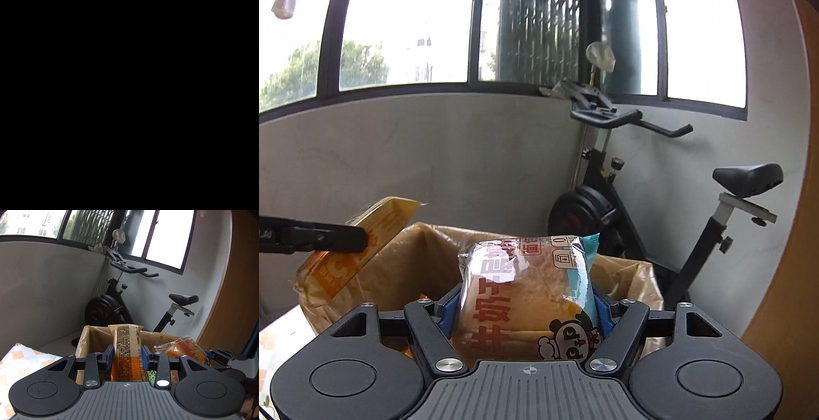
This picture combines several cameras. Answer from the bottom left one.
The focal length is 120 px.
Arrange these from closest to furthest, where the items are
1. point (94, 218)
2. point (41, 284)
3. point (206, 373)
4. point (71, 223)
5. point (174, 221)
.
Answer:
1. point (206, 373)
2. point (41, 284)
3. point (71, 223)
4. point (174, 221)
5. point (94, 218)

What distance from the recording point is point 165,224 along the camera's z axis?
1065 millimetres

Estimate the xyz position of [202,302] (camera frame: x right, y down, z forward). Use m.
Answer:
(0.665, -0.148, 0.947)

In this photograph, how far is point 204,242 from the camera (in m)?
0.820

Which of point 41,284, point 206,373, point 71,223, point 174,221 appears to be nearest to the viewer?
point 206,373

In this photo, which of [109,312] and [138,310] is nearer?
[109,312]

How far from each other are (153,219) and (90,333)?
1555mm

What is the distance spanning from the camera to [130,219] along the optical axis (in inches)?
49.80

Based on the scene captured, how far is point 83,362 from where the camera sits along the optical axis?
0.092m

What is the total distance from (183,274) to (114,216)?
1.272 metres

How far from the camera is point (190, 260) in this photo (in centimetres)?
95.2

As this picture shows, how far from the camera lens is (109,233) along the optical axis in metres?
1.339

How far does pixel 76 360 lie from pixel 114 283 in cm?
106.7

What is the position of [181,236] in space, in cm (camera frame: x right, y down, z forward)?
(59.0, -91.2, 102.6)

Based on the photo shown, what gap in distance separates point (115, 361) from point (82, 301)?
1325 millimetres

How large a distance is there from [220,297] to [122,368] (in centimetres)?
59.2

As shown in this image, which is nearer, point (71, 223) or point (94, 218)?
point (71, 223)

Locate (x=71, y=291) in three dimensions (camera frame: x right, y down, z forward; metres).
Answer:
(-0.592, -0.278, 1.127)

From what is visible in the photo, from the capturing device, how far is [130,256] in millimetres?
1347

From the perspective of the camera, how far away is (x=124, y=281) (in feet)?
4.374

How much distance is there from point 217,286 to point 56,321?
4.835 feet

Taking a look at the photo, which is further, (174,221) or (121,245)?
(121,245)

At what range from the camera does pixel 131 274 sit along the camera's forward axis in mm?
1274
